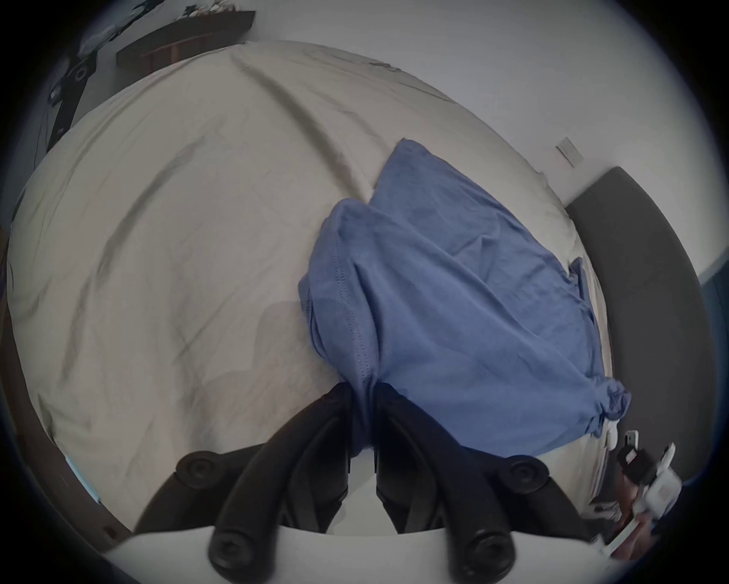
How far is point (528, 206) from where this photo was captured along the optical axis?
40.4 centimetres

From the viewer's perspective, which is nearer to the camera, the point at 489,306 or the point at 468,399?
the point at 468,399

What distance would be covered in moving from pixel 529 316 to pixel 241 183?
0.350 metres

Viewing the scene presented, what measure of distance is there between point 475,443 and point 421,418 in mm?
136

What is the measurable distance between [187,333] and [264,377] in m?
0.055

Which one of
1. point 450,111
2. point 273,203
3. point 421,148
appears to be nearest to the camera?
point 273,203

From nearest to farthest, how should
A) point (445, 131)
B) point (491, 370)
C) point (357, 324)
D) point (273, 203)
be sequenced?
1. point (357, 324)
2. point (273, 203)
3. point (491, 370)
4. point (445, 131)

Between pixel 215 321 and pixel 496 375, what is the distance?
0.235 metres

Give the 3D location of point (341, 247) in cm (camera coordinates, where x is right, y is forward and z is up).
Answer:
(-1.7, 14.9, 3.2)

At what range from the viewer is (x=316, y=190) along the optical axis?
0.559 feet

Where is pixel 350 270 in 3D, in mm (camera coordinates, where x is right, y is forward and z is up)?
(-9, 144, 15)

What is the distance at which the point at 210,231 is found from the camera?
125mm

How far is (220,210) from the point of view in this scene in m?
0.133

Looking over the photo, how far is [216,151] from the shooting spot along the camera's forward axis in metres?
0.151

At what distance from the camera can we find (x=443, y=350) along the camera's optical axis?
0.529 feet

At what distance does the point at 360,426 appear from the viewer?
90 mm

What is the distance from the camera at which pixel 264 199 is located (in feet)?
0.493

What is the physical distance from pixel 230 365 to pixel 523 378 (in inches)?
10.65

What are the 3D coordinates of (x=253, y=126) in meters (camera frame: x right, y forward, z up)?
(-0.130, 0.180, 0.194)

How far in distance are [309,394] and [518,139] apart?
138.7cm

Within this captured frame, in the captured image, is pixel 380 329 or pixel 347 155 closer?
pixel 380 329

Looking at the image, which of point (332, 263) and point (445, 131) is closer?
point (332, 263)

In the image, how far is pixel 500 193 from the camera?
0.346 m
